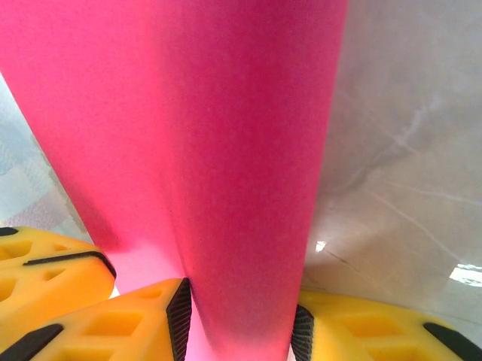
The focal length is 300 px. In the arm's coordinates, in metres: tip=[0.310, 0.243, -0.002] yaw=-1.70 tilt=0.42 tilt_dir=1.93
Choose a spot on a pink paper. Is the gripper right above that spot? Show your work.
Pink paper: at (176, 114)
Going straight down, the gripper lands at: (242, 292)
Offset right in the picture: about -0.008 m
Offset up in the picture: about 0.062 m
Picture right, in the arm's axes = (cos(yaw), sin(yaw)) = (cos(-1.70), sin(-1.70)) = (-0.129, -0.992)
Picture up, in the arm's axes = (-sin(yaw), cos(yaw)) = (0.992, -0.129)
Move = offset right * picture right + offset up * picture up = -0.008 * (-0.129, -0.992) + 0.062 * (0.992, -0.129) = (0.063, 0.000) m
New position = tip + move = (0.310, 0.243) + (0.063, 0.000) = (0.373, 0.243) m
Length of the move = sqrt(0.063^2 + 0.000^2) = 0.063 m
Lined up (within 0.02 m)? 0.063 >= 0.02, so no
